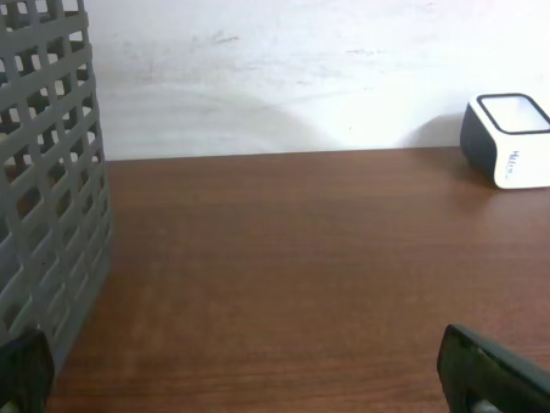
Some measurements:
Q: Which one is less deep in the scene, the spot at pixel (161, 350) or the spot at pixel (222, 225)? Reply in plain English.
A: The spot at pixel (161, 350) is in front.
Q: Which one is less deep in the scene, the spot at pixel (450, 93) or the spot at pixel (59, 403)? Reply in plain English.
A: The spot at pixel (59, 403) is in front.
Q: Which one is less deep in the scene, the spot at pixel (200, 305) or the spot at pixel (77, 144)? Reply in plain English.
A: The spot at pixel (77, 144) is in front.
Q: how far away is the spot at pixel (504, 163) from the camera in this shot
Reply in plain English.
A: The camera is 49.5 centimetres from the spot at pixel (504, 163).
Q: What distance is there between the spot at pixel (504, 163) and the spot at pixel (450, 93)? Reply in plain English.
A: Looks like 15.8 centimetres.
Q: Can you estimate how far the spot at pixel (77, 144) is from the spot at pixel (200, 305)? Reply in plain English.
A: Estimated: 16.7 centimetres.
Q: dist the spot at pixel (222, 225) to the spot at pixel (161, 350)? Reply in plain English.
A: They're about 17.9 centimetres apart.
